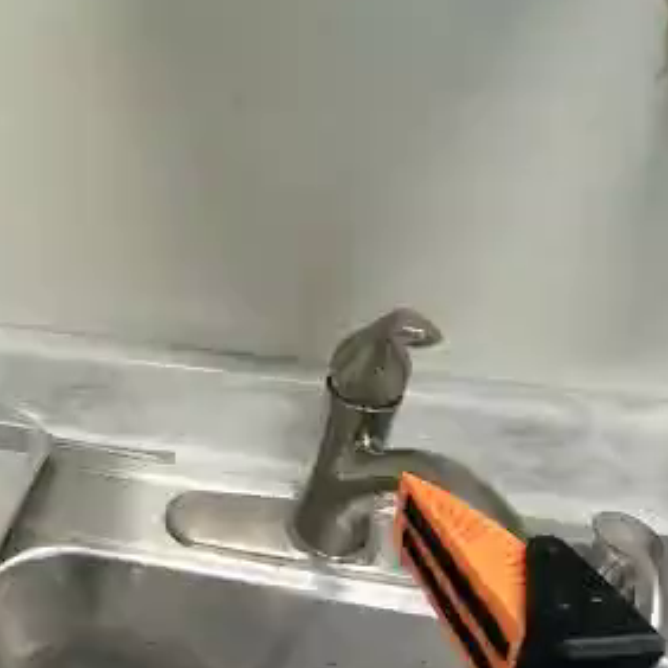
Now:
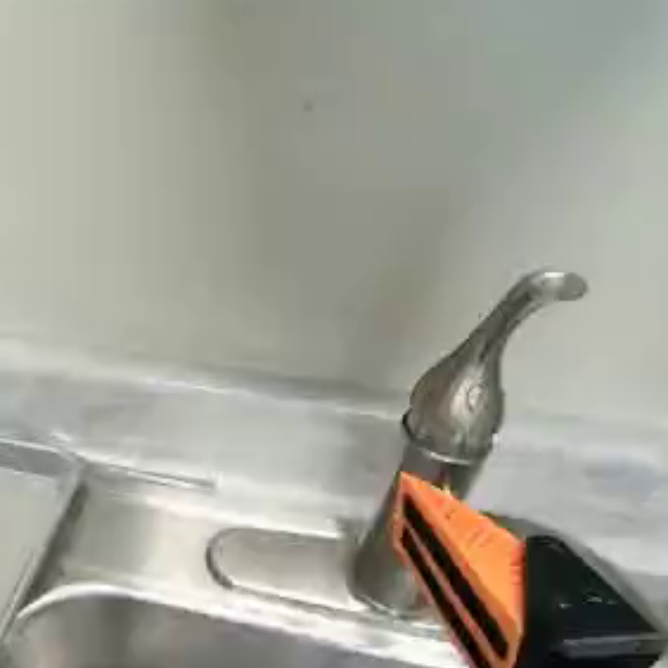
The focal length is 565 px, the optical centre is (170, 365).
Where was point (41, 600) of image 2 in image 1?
[9, 562]
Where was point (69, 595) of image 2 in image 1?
[36, 556]
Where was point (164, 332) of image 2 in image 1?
[123, 314]
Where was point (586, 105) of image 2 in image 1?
[473, 101]
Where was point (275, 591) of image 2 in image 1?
[227, 545]
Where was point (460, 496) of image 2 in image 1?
[376, 442]
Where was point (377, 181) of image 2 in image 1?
[303, 170]
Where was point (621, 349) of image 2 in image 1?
[525, 317]
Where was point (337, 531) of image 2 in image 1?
[283, 491]
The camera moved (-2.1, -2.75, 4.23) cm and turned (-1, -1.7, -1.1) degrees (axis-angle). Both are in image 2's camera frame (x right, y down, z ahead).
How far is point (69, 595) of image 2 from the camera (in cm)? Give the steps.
In image 1: (36, 556)
Lens distortion: small
Corrected for the turn = (36, 556) rotated by (1, 1.7, 1.1) degrees = (51, 541)
Parallax in y = 541 − 595 = -54 px
Pixels from centre = 541 − 365 = 176 px
Depth = (focal length × move down − pixels from centre × move ahead) / parallax = (565 × (-2.75) − 176 × 4.23) / (-54) = (-1553.75 − 744.48) / (-54) = -2298.23 / (-54) = 42.6 cm
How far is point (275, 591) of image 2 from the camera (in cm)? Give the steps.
In image 1: (227, 545)
Lens distortion: small
Corrected for the turn = (227, 545) rotated by (1, 1.7, 1.1) degrees = (240, 536)
Parallax in y = 536 − 591 = -55 px
Pixels from centre = 536 − 365 = 171 px
Depth = (focal length × move down − pixels from centre × move ahead) / parallax = (565 × (-2.75) − 171 × 4.23) / (-55) = (-1553.75 − 723.33) / (-55) = -2277.08 / (-55) = 41.4 cm
